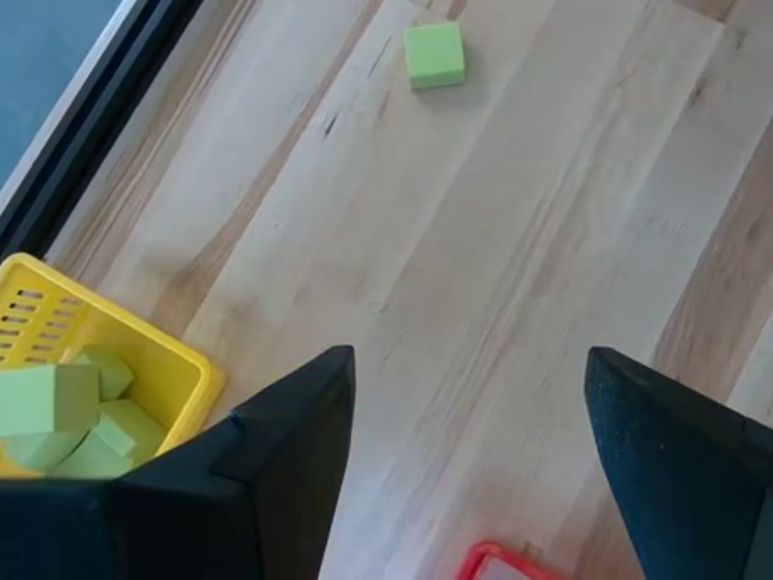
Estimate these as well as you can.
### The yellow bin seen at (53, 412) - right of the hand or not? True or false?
false

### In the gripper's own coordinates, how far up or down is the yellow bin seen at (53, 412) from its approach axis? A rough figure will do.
down by 8 centimetres

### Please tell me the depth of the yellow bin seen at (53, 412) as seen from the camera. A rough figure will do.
about 24 centimetres

